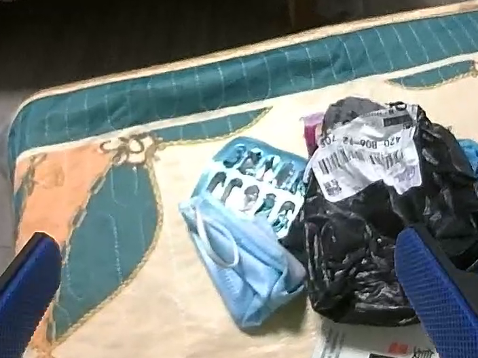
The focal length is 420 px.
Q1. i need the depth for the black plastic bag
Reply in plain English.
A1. 198 mm.

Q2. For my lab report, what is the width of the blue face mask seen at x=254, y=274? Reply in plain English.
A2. I'd put it at 45 mm.

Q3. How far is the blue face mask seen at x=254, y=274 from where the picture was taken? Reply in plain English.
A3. About 220 mm.

